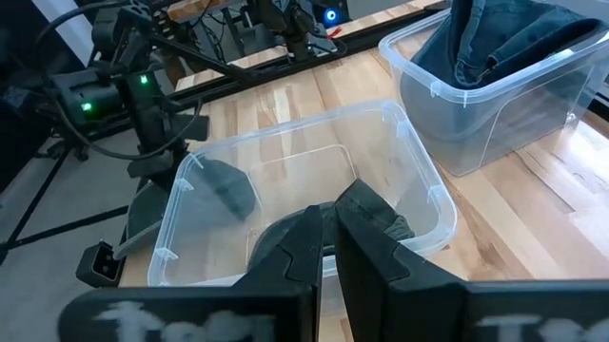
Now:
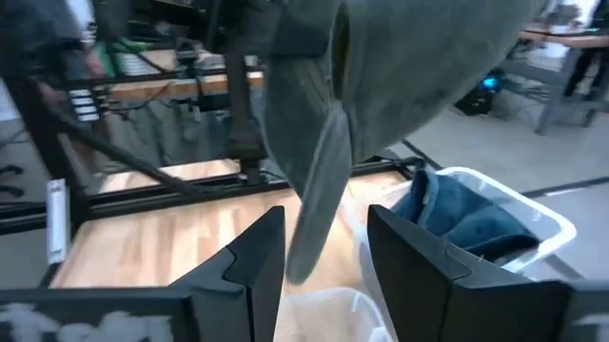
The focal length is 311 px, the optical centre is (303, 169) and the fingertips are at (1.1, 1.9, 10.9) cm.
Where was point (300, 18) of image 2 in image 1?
out of view
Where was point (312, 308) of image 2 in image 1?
[347, 120]
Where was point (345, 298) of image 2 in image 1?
[376, 111]
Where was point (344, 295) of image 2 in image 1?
[376, 108]
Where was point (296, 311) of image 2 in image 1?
[333, 126]
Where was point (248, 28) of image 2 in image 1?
out of view
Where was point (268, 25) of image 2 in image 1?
out of view
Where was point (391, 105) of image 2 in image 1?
out of view
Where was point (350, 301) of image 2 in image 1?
[380, 113]
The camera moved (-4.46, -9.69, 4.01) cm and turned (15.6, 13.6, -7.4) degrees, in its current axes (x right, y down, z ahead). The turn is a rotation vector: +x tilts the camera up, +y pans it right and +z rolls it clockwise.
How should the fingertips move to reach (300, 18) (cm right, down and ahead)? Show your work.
Same point in image 1: out of view, so can't triangulate
Depth by eye ≈ 19.9 cm
Right of the camera = (x − centre x) × depth ÷ focal length = (300 − 303) × 19.9 ÷ 311 = -0.2 cm
Down from the camera = (y − centre y) × depth ÷ focal length = (18 − 169) × 19.9 ÷ 311 = -9.7 cm
Offset = (right, down, depth) − fingertips = (-0.2, -9.7, 19.9) − (1.1, 1.9, 10.9) = (-1.3, -11.6, 9.0) cm
Between the fingers? no
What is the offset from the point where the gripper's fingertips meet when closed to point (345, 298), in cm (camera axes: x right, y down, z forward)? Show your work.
Same point in image 1: (376, 111)
Lens distortion: small
With the camera's turn undone = (376, 111) rotated by (-15.6, -13.6, 7.4) degrees = (301, 202)
Parallax in y = 202 − 298 = -96 px
Pixels from centre = 202 − 169 = 33 px
Depth = (focal length × move down − pixels from centre × move ahead) ÷ parallax = (311 × (-9.69) − 33 × 4.01) ÷ (-96) = (-3013.59 − 132.33) ÷ (-96) = -3145.92 ÷ (-96) = 32.8 cm
Right of the camera ≈ 4.5 cm
Down from the camera ≈ 13.7 cm
Offset = (right, down, depth) − fingertips = (4.5, 13.7, 32.8) − (1.1, 1.9, 10.9) = (3.4, 11.8, 21.9) cm
Between the fingers? no
